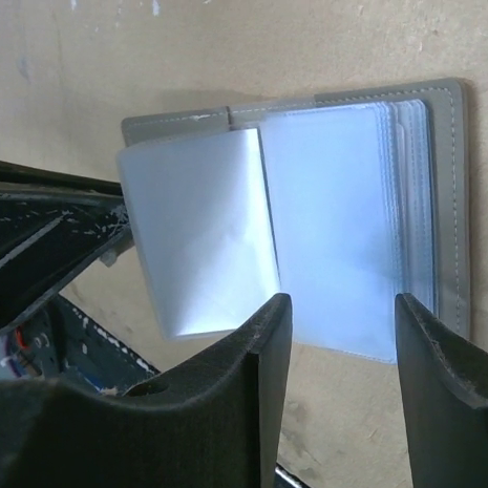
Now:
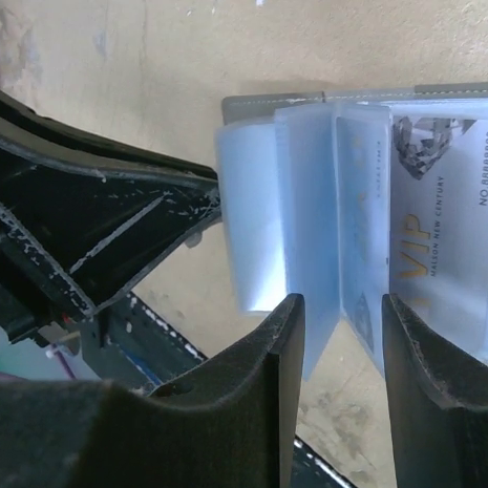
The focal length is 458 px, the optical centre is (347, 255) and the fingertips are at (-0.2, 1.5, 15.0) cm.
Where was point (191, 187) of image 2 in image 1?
[93, 205]
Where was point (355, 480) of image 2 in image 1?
[304, 478]
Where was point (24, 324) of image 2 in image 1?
out of view
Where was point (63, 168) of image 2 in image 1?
out of view
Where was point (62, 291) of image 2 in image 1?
out of view
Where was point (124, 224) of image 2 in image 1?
[19, 246]
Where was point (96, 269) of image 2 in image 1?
out of view
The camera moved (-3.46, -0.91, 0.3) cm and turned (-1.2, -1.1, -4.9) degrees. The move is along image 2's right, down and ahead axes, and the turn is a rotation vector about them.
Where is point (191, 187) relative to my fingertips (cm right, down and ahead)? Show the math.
Match in image 1: (93, 205)
Lens distortion: small
Without the rotation = (93, 205) rotated by (1.2, 1.1, 4.9) degrees = (109, 175)
Shift in x = 109 - 191 = -82 px
Pixels from centre = 109 - 347 = -238 px
Depth = (focal length * move right - pixels from centre * move ahead) / shift = (458 * (-3.46) - (-238) * 0.3) / (-82) = (-1584.68 - (-71.4)) / (-82) = -1513.28 / (-82) = 18.5 cm
Right of the camera = (x - centre x) * depth / focal length = (191 - 347) * 18.5 / 458 = -6.3 cm
Down from the camera = (y - centre y) * depth / focal length = (187 - 255) * 18.5 / 458 = -2.7 cm
Offset = (right, down, depth) - fingertips = (-6.3, -2.7, 18.5) - (-0.2, 1.5, 15.0) = (-6.1, -4.2, 3.5) cm
Between the fingers? no
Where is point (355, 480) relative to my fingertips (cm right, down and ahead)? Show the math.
Match in image 1: (304, 478)
Lens distortion: small
Without the rotation = (304, 478) rotated by (1.2, 1.1, 4.9) degrees = (295, 462)
Shift in x = 295 - 355 = -60 px
Pixels from centre = 295 - 347 = -52 px
Depth = (focal length * move right - pixels from centre * move ahead) / shift = (458 * (-3.46) - (-52) * 0.3) / (-60) = (-1584.68 - (-15.6)) / (-60) = -1569.08 / (-60) = 26.2 cm
Right of the camera = (x - centre x) * depth / focal length = (355 - 347) * 26.2 / 458 = 0.5 cm
Down from the camera = (y - centre y) * depth / focal length = (480 - 255) * 26.2 / 458 = 12.9 cm
Offset = (right, down, depth) - fingertips = (0.5, 12.9, 26.2) - (-0.2, 1.5, 15.0) = (0.7, 11.4, 11.2) cm
Between the fingers? no
